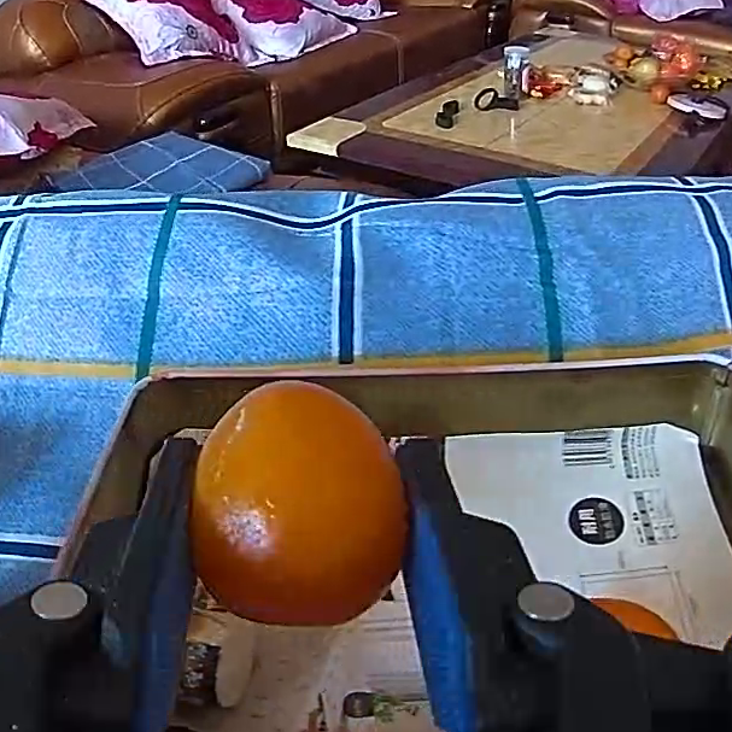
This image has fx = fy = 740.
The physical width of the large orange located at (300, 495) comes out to 3.0 cm.
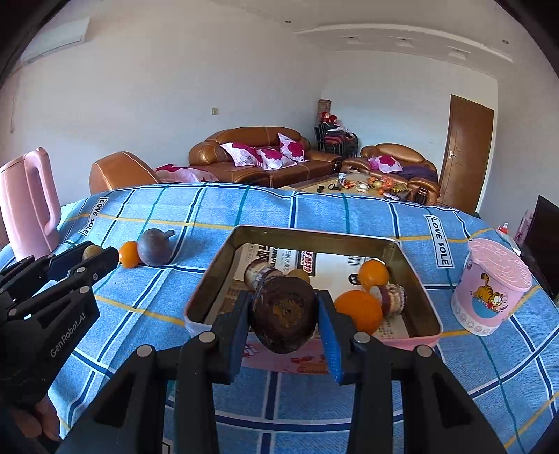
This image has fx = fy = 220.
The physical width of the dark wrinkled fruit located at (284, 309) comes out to 3.4 cm.
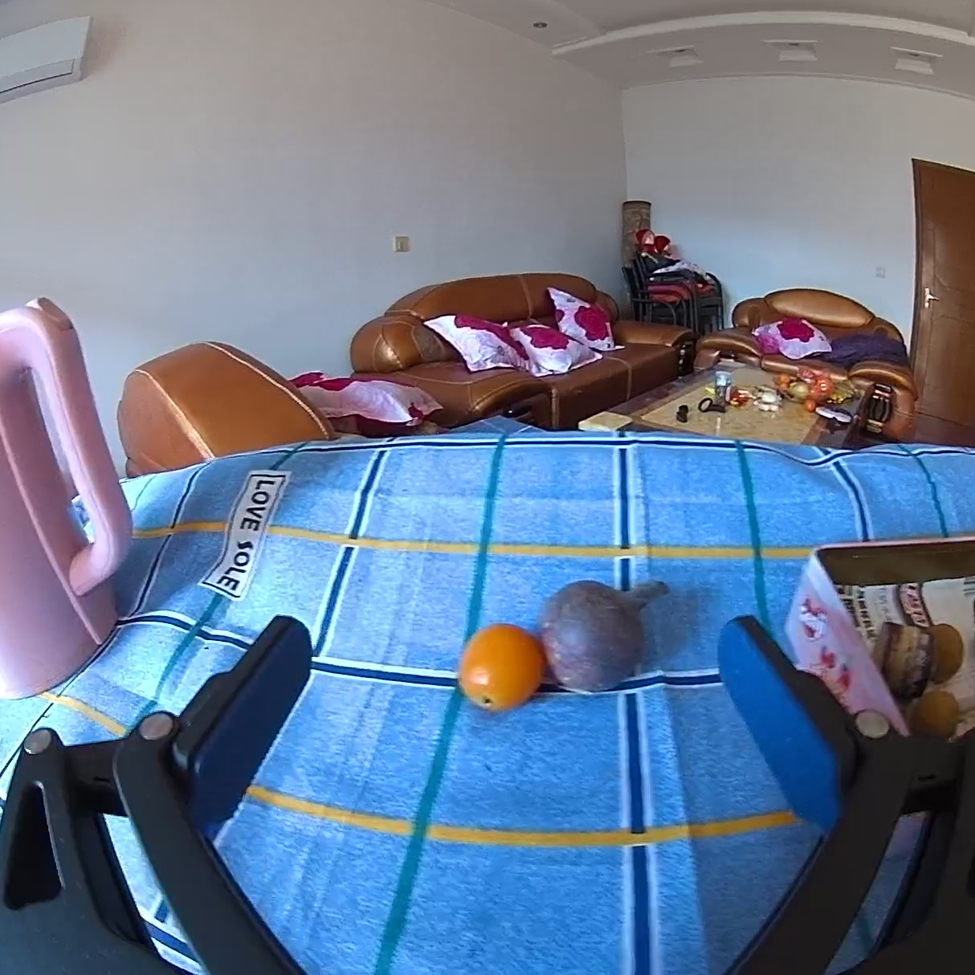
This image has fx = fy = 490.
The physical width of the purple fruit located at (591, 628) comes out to 4.3 cm.
